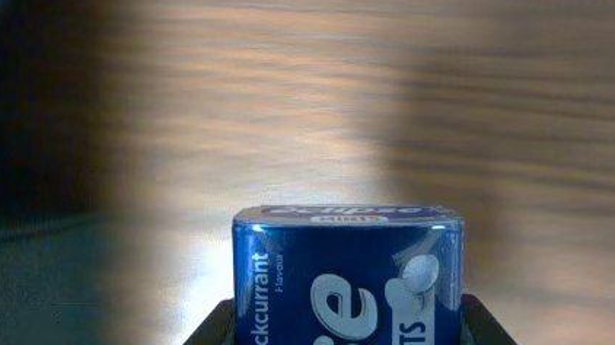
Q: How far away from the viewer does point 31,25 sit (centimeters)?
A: 18.4 centimeters
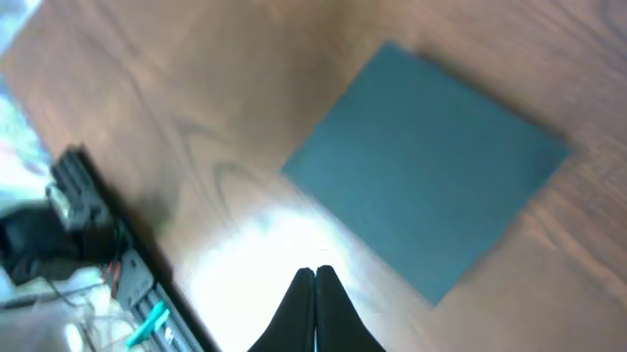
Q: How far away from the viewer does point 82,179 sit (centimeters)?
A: 51.2 centimeters
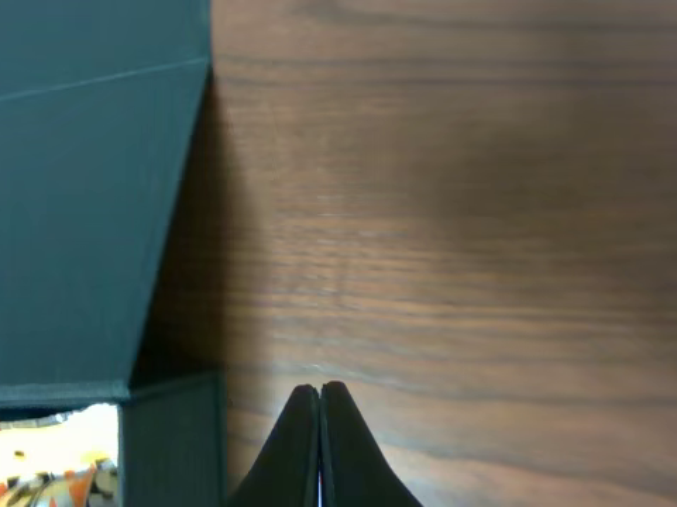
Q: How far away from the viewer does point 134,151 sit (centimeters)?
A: 21.0 centimeters
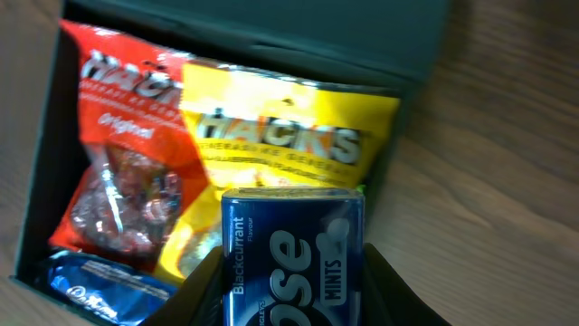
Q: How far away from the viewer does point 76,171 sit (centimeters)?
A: 20.1 centimeters
